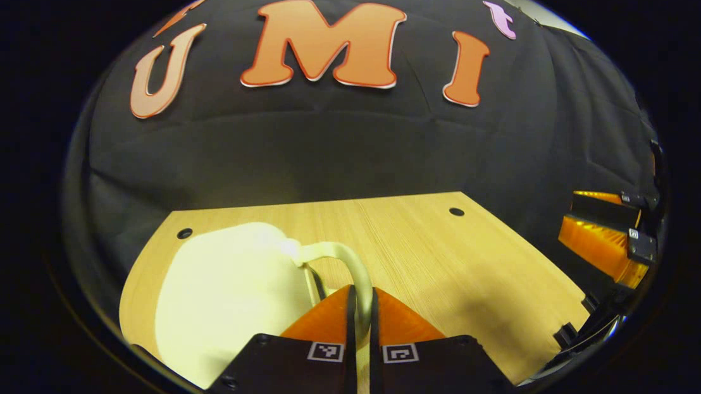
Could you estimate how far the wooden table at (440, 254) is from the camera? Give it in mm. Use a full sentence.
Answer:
Along the camera's viewing axis, the wooden table at (440, 254) is 472 millimetres out.
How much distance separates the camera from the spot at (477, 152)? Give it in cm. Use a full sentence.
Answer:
Looking through the camera, the spot at (477, 152) is about 55.2 centimetres away.
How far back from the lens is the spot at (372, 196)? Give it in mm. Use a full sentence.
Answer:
The depth of the spot at (372, 196) is 692 millimetres.
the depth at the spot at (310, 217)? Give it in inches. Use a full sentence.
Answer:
The spot at (310, 217) is at a depth of 24.3 inches.
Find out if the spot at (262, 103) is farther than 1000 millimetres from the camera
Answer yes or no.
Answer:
No.
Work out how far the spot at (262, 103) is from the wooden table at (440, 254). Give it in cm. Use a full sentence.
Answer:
The straight-line distance between the spot at (262, 103) and the wooden table at (440, 254) is 63.6 centimetres.
